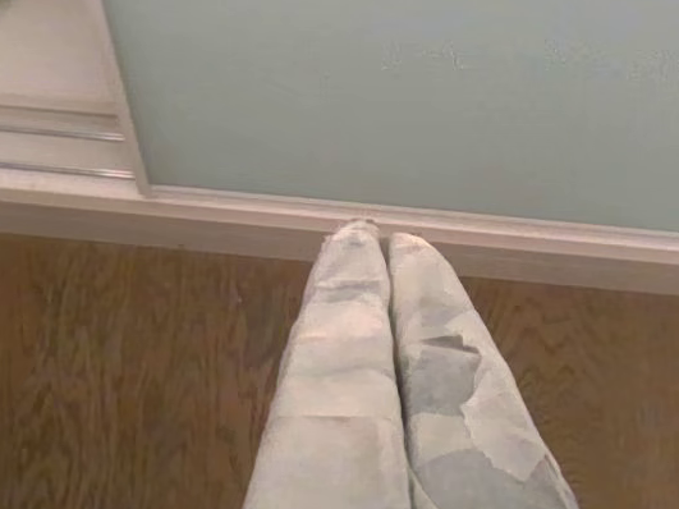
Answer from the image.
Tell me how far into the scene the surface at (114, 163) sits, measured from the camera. around 0.734 metres
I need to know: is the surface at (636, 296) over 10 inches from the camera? yes
